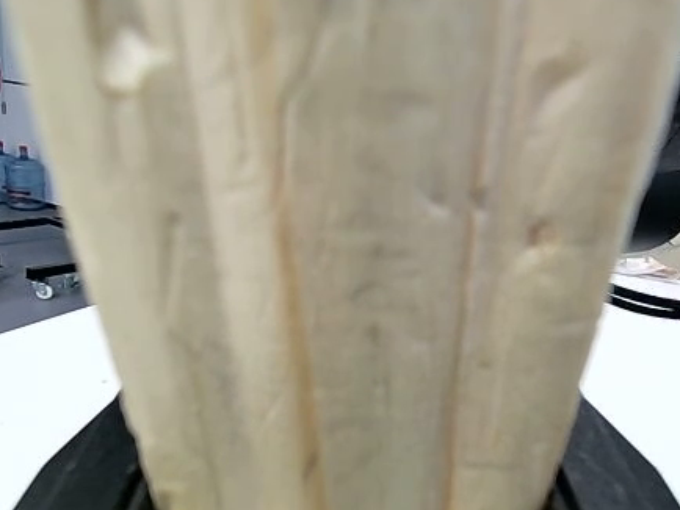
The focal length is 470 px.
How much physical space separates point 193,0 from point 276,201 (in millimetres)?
19

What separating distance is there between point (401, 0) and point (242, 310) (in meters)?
0.038

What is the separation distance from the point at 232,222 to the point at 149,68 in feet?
0.051

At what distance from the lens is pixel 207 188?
47 millimetres

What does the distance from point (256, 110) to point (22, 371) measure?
1.378ft

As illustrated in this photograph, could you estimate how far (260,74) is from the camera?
1.75 inches

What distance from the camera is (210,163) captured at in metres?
0.046

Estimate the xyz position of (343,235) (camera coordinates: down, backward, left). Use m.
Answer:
(-0.002, -0.047, 0.000)

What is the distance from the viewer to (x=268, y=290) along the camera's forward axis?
0.157 feet

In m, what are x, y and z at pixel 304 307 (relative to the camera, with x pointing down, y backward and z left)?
(0.005, -0.048, 0.004)

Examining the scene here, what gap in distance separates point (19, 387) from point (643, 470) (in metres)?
0.409

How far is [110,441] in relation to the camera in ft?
0.200

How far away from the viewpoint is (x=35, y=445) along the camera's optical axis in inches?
11.82

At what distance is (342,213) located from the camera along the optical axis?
4.6cm

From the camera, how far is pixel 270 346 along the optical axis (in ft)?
0.162

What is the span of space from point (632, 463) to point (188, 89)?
0.066 metres

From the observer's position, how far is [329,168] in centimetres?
4.6

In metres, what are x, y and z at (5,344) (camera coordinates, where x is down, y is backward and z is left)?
(0.076, -0.410, 0.279)
